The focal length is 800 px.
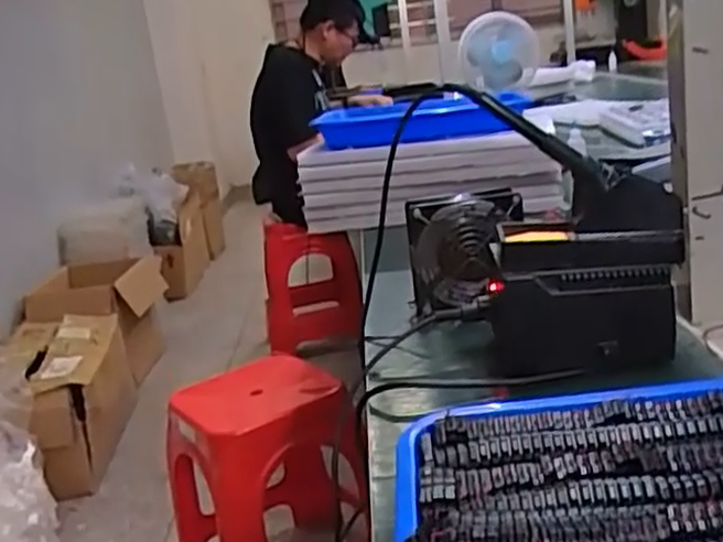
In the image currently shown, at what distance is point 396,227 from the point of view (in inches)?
52.51

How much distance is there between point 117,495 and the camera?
2.226 metres

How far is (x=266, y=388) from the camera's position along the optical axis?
1.582 meters

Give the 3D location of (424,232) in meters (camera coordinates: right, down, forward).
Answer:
(0.068, -0.040, 0.838)

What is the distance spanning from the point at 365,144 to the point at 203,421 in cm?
60.6

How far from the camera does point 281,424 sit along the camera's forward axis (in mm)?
1461

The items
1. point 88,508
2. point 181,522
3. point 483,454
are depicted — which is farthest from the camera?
point 88,508

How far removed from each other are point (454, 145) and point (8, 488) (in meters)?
1.187

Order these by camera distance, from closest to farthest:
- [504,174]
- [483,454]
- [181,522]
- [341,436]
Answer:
[483,454], [504,174], [341,436], [181,522]

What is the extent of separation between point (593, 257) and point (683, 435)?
0.726 feet

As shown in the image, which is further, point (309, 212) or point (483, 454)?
point (309, 212)

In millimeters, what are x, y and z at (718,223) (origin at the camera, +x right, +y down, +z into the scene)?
(319, -43, 691)

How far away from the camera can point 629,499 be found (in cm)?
39.9

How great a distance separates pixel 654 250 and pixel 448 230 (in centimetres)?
24.7

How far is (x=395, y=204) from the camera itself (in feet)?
4.374

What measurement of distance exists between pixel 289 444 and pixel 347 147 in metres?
0.543

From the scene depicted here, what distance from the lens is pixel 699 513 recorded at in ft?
1.220

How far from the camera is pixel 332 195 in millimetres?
1358

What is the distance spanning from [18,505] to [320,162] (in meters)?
0.996

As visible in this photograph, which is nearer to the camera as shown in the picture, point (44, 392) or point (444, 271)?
point (444, 271)

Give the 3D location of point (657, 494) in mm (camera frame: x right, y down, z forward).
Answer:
(152, 115, 402)

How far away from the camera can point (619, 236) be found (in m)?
0.643

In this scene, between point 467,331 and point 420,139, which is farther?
point 420,139
